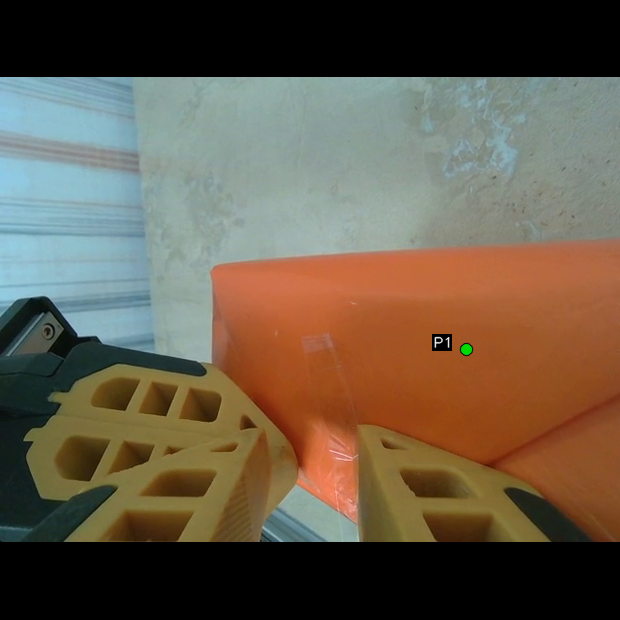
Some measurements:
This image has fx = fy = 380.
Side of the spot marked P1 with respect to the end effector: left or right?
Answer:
right
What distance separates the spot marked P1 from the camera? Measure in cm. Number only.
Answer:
7.1
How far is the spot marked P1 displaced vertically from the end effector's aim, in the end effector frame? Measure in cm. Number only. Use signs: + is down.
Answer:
-3.3
